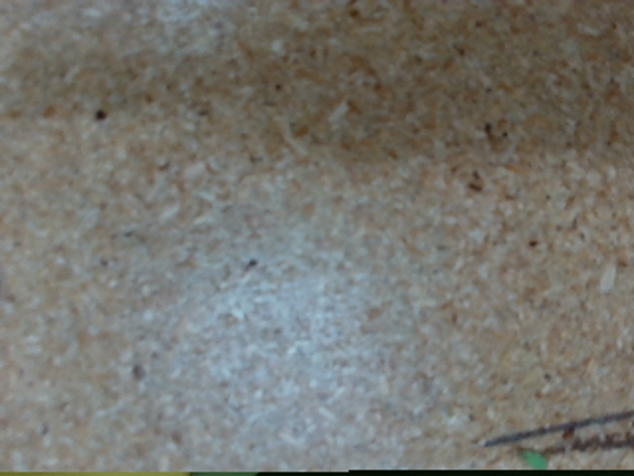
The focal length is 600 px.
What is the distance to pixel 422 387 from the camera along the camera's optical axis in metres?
0.088

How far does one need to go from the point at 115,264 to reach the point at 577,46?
0.237 ft

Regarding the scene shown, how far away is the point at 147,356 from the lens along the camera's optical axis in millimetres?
85

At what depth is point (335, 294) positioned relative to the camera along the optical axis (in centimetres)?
8.7

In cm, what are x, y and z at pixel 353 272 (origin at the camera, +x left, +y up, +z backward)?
(-0.4, -0.5, -8.6)

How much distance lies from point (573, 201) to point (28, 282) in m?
0.078

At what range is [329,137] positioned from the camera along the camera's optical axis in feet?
0.281

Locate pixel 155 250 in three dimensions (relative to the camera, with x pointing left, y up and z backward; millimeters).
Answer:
(24, -2, -85)

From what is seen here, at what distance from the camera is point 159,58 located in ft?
0.275

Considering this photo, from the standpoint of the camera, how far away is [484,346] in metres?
0.088

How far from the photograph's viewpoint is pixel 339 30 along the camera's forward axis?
8.5 centimetres

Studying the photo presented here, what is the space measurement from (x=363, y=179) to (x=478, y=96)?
0.020 meters

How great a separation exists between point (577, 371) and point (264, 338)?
0.046 m

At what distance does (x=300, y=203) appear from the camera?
8.6 centimetres

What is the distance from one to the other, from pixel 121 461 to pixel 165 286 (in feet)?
0.083

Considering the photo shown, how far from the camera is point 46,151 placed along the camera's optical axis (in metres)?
0.083

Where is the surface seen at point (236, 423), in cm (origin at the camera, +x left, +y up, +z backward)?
(1.3, -2.7, -8.6)

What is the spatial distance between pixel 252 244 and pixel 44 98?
0.034m
